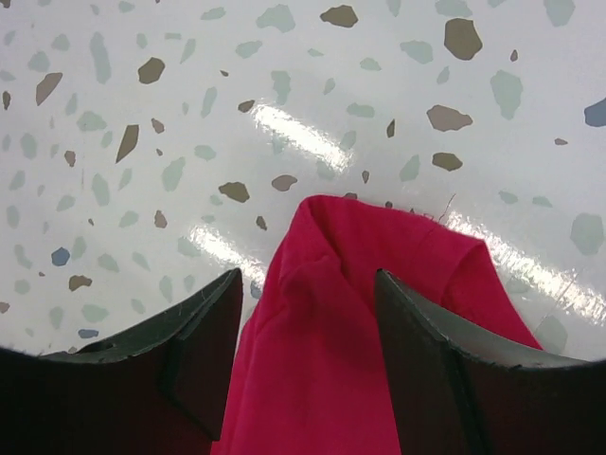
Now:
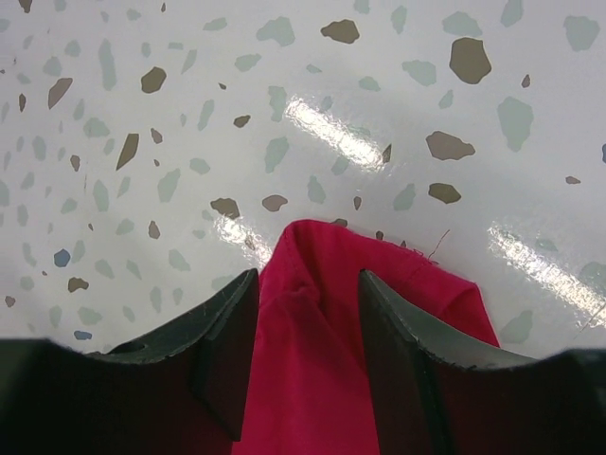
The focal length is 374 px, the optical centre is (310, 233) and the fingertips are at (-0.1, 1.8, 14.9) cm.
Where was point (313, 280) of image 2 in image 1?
[333, 250]
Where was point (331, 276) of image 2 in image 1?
[349, 244]
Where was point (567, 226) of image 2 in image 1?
[559, 183]
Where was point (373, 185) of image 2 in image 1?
[379, 159]
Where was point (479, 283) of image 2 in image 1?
[486, 239]
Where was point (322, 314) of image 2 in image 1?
[345, 279]
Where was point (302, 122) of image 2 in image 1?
[307, 104]
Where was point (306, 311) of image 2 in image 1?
[328, 277]
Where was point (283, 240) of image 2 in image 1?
[299, 215]
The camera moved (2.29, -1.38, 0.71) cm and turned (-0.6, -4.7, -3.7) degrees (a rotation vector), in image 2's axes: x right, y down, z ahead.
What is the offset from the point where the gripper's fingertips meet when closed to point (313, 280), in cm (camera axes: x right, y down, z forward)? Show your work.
Same point in image 1: (333, 250)
Lens distortion: small
Corrected for the turn = (333, 250) rotated by (0.6, 4.7, 3.7) degrees = (363, 249)
Shift in x = 363 - 313 = 50 px
Pixels from centre = 363 - 310 = 53 px
Depth = (focal length × move right - pixels from centre × move ahead) / shift = (374 × 2.29 - 53 × 0.71) / 50 = (856.46 - 37.63) / 50 = 818.83 / 50 = 16.4 cm
Right of the camera = (x - centre x) × depth / focal length = (313 - 310) × 16.4 / 374 = 0.1 cm
Down from the camera = (y - centre y) × depth / focal length = (280 - 233) × 16.4 / 374 = 2.1 cm
Offset = (right, down, depth) - fingertips = (0.1, 2.1, 16.4) - (-0.1, 1.8, 14.9) = (0.2, 0.3, 1.5) cm
Would the fingertips close on that exact spot? maybe
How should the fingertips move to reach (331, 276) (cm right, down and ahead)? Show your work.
Same point in image 1: (349, 244)
Lens distortion: small
Corrected for the turn = (349, 244) rotated by (0.6, 4.7, 3.7) degrees = (380, 244)
Shift in x = 380 - 331 = 49 px
Pixels from centre = 380 - 310 = 70 px
Depth = (focal length × move right - pixels from centre × move ahead) / shift = (374 × 2.29 - 70 × 0.71) / 49 = (856.46 - 49.7) / 49 = 806.76 / 49 = 16.5 cm
Right of the camera = (x - centre x) × depth / focal length = (331 - 310) × 16.5 / 374 = 0.9 cm
Down from the camera = (y - centre y) × depth / focal length = (276 - 233) × 16.5 / 374 = 1.9 cm
Offset = (right, down, depth) - fingertips = (0.9, 1.9, 16.5) - (-0.1, 1.8, 14.9) = (1.0, 0.1, 1.6) cm
Would the fingertips close on that exact spot? maybe
